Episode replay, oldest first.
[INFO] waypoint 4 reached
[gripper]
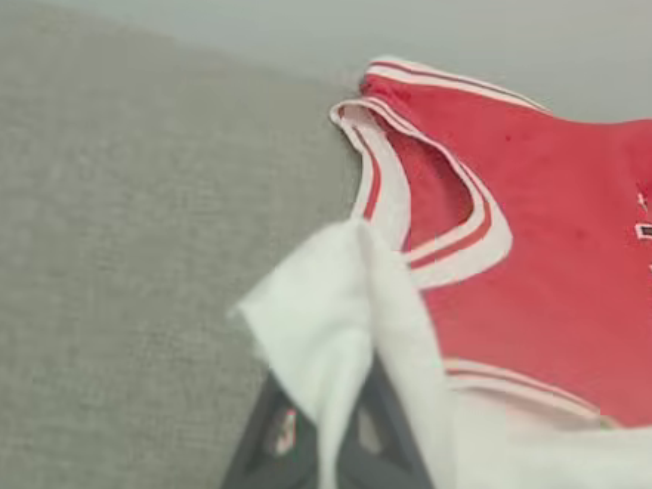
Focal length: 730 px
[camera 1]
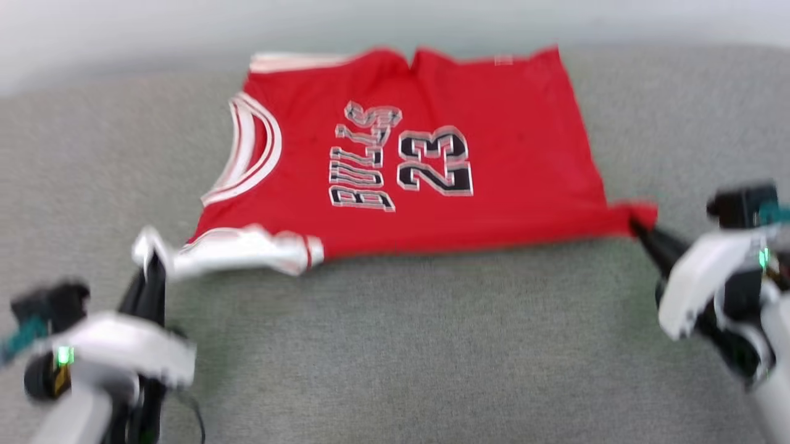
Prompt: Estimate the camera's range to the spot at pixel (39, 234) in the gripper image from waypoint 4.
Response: About 9.2 inches

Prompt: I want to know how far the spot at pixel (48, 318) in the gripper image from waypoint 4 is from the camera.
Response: About 8.3 inches

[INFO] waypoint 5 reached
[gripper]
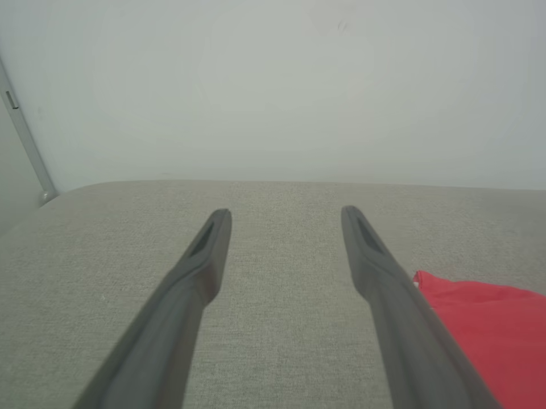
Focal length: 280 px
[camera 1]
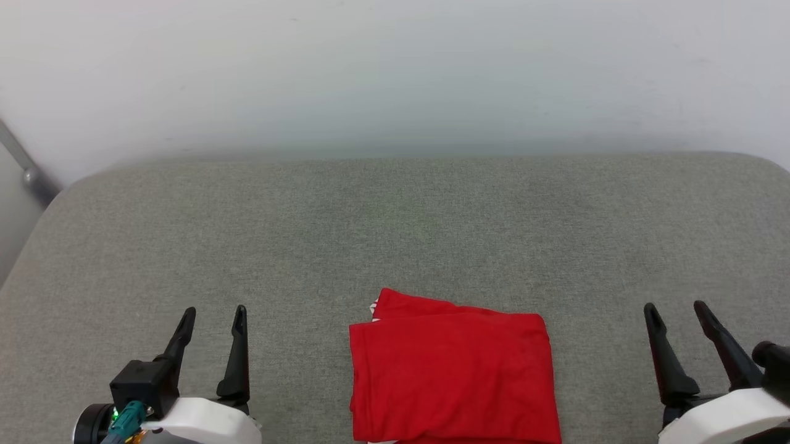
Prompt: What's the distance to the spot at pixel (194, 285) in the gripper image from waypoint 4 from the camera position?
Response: About 9.2 inches

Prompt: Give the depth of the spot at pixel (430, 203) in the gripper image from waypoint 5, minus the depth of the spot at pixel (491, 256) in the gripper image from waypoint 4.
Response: 5.4 inches

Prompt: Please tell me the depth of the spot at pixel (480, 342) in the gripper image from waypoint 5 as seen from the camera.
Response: About 8.3 inches

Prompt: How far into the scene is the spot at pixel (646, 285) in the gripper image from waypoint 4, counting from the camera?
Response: About 11.9 inches

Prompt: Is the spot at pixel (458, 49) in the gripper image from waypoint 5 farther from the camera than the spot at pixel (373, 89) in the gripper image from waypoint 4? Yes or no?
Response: Yes

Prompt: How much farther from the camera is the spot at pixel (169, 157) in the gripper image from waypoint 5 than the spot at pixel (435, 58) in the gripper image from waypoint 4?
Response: 5.1 inches

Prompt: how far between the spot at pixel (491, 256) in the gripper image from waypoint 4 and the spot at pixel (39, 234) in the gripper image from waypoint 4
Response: About 6.5 inches

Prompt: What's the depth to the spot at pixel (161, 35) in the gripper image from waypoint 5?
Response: About 20.7 inches

